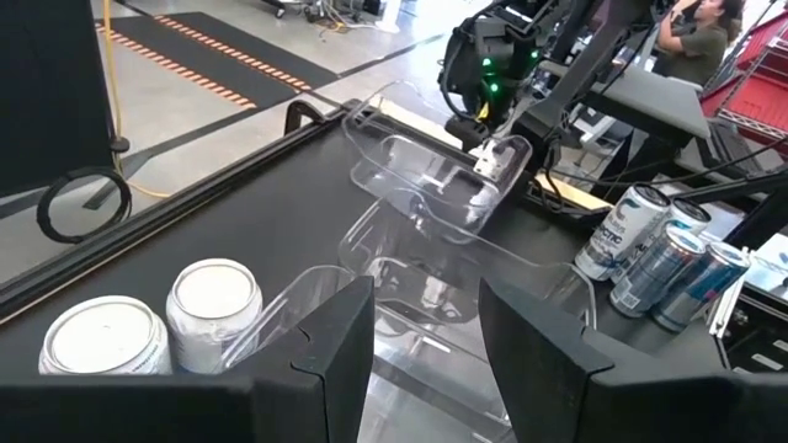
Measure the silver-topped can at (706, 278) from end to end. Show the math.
True size ≈ 14.2 cm
Edge pixels: (661, 324), (737, 248)
Size in pixels = sqrt((737 - 661)^2 + (324 - 248)^2) = 107 px
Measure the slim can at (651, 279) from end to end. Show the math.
True size ≈ 14.3 cm
Edge pixels: (623, 313), (690, 233)
Size in pixels = sqrt((690 - 623)^2 + (313 - 233)^2) = 104 px
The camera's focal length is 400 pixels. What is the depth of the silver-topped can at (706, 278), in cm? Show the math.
Depth = focal length * true size / size in pixels = 400 * 14.2 / 107 = 53.1 cm
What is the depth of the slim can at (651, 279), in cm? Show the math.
Depth = focal length * true size / size in pixels = 400 * 14.3 / 104 = 55.0 cm
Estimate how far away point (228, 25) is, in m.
3.526
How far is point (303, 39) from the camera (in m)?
3.729
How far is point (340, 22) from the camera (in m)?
4.468
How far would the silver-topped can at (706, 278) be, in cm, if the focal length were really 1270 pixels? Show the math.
Depth = focal length * true size / size in pixels = 1270 * 14.2 / 107 = 168.5 cm
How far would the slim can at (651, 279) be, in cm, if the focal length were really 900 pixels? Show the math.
Depth = focal length * true size / size in pixels = 900 * 14.3 / 104 = 123.8 cm
